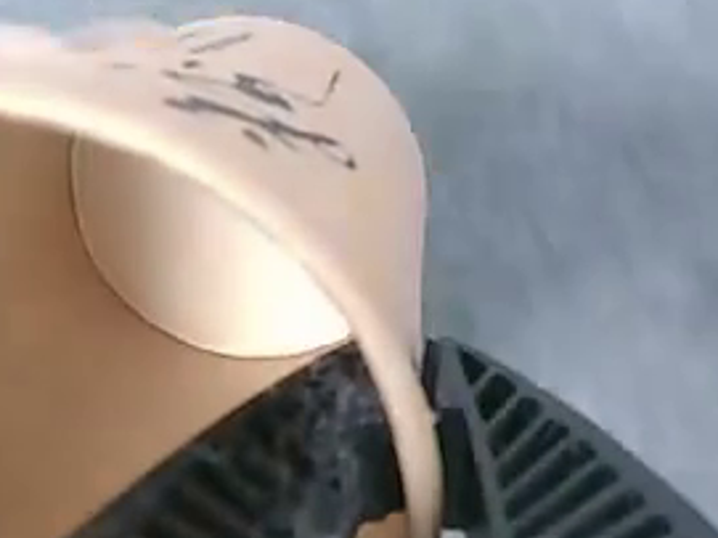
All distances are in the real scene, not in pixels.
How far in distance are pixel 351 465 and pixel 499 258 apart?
28.8 cm

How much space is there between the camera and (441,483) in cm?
12.1

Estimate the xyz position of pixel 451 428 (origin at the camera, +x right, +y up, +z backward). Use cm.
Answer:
(0.9, -1.6, -12.1)

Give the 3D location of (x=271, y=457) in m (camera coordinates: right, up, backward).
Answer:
(-0.008, -0.017, -0.113)

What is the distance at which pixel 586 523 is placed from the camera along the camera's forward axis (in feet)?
0.334

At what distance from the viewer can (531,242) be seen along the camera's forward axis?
399mm

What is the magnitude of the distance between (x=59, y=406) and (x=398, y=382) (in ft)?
0.266

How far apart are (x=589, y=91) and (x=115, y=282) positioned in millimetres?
260

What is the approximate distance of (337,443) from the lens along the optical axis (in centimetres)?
11.6

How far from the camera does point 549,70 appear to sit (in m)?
0.424

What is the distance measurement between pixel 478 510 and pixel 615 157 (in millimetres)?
313

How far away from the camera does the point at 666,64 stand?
1.374 ft

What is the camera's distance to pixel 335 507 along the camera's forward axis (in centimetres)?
11.0

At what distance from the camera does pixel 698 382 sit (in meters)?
0.372

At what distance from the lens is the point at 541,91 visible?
421mm

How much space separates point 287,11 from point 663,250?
0.166 meters

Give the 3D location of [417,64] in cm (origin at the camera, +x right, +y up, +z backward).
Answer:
(2.1, 7.4, -43.1)
